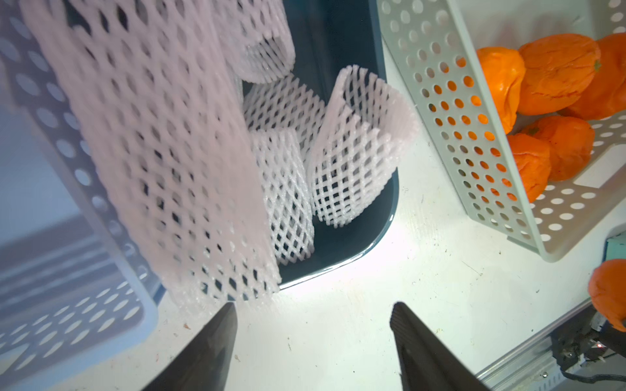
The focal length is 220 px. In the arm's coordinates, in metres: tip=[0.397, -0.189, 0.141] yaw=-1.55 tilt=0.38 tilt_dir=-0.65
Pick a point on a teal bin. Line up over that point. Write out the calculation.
Teal bin: pixel (341, 41)
Going straight down, the gripper lands at: (291, 246)
Offset right in the picture ≈ 0.047 m
Offset up in the picture ≈ 0.145 m
Picture right, in the arm's axes = (cos(yaw), sin(yaw)) = (cos(-1.55), sin(-1.55)) = (0.021, -1.000)
Picture up, in the arm's axes = (-sin(yaw), cos(yaw)) = (1.000, 0.021)
Move = offset right * picture right + offset up * picture up = 0.047 * (0.021, -1.000) + 0.145 * (1.000, 0.021) = (0.146, -0.044) m
Target = tip + move = (0.397, -0.189) + (0.146, -0.044) = (0.543, -0.233) m
Length of the move = sqrt(0.146^2 + (-0.044)^2) = 0.152 m
Lined up before the move (within 0.02 m)? 0.152 >= 0.02, so no
